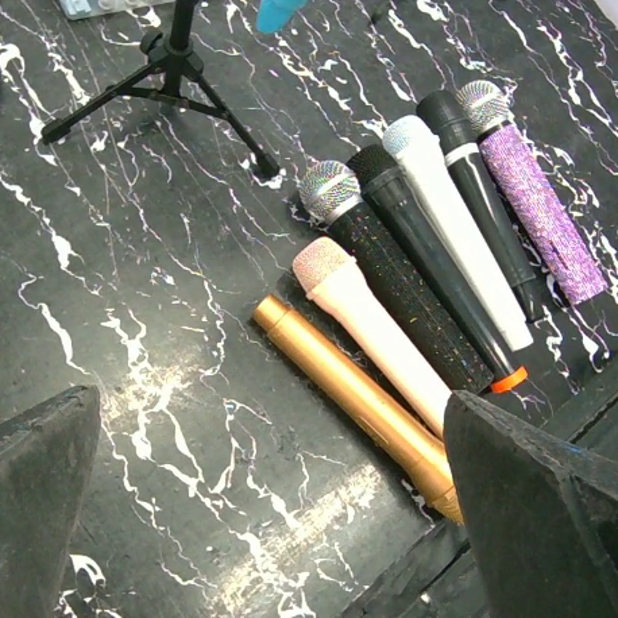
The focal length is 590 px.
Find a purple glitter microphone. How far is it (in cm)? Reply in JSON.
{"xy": [509, 158], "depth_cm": 55.7}
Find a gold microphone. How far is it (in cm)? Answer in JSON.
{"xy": [394, 428], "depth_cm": 44.4}
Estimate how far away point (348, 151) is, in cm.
55.2
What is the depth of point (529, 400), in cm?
52.6
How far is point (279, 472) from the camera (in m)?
0.446
